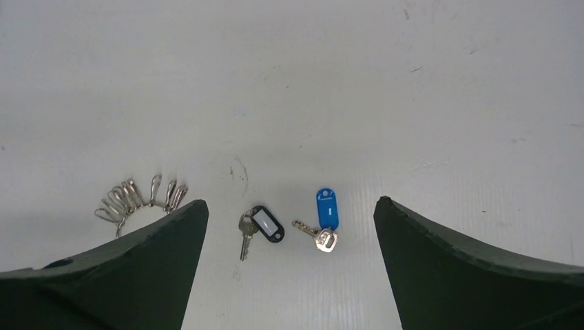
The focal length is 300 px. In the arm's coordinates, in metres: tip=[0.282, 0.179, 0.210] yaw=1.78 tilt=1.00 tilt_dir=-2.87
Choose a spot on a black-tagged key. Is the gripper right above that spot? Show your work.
Black-tagged key: at (264, 220)
Spot straight below the gripper: (309, 202)
Offset right in the picture: about -0.050 m
Offset up in the picture: about -0.020 m
Picture right, in the arm's axes = (cos(yaw), sin(yaw)) = (cos(1.78), sin(1.78)) = (-0.208, 0.978)
Picture up, in the arm's axes = (-sin(yaw), cos(yaw)) = (-0.978, -0.208)
Move = offset right * picture right + offset up * picture up = -0.050 * (-0.208, 0.978) + (-0.020) * (-0.978, -0.208) = (0.030, -0.045) m
Target = tip + move = (0.282, 0.179) + (0.030, -0.045) = (0.312, 0.134) m
Length of the move = sqrt(0.030^2 + (-0.045)^2) = 0.054 m
Lined up (within 0.02 m)? 0.054 >= 0.02, so no
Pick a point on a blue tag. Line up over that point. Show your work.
Blue tag: at (325, 195)
Spot straight below the gripper: (309, 202)
Offset right in the picture: about 0.019 m
Offset up in the picture: about 0.008 m
Picture right, in the arm's axes = (cos(yaw), sin(yaw)) = (cos(1.78), sin(1.78)) = (-0.208, 0.978)
Picture up, in the arm's axes = (-sin(yaw), cos(yaw)) = (-0.978, -0.208)
Move = offset right * picture right + offset up * picture up = 0.019 * (-0.208, 0.978) + 0.008 * (-0.978, -0.208) = (-0.012, 0.017) m
Target = tip + move = (0.282, 0.179) + (-0.012, 0.017) = (0.270, 0.196) m
Length of the move = sqrt((-0.012)^2 + 0.017^2) = 0.021 m
Lined up before the move (within 0.02 m)? 0.021 >= 0.02, so no
